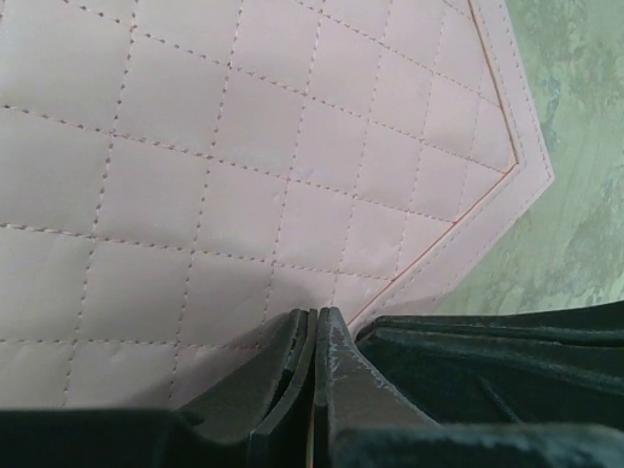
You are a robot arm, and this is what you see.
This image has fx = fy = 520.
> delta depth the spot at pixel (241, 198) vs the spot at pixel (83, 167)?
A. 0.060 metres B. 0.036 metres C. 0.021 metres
C. 0.021 metres
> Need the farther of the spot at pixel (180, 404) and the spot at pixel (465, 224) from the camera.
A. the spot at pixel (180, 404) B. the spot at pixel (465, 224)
B. the spot at pixel (465, 224)
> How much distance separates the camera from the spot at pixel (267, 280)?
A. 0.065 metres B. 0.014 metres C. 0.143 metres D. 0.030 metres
C. 0.143 metres
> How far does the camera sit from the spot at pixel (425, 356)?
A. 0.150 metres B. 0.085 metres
A. 0.150 metres
